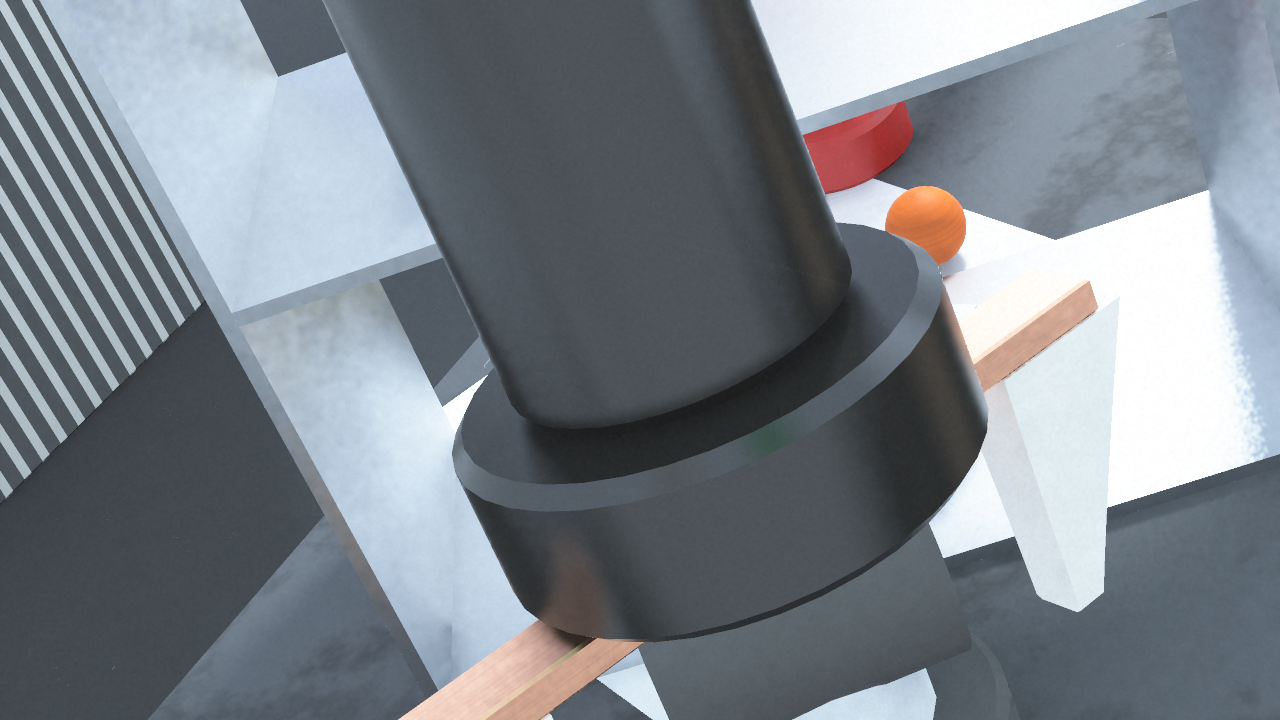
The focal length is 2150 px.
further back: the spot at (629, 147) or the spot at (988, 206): the spot at (988, 206)
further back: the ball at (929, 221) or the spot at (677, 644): the ball at (929, 221)
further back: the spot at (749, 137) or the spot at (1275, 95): the spot at (1275, 95)
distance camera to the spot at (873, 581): 75.1 cm
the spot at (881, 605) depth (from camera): 75.4 cm
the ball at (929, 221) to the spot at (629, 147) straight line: 86.2 cm
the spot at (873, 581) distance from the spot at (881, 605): 1.0 cm
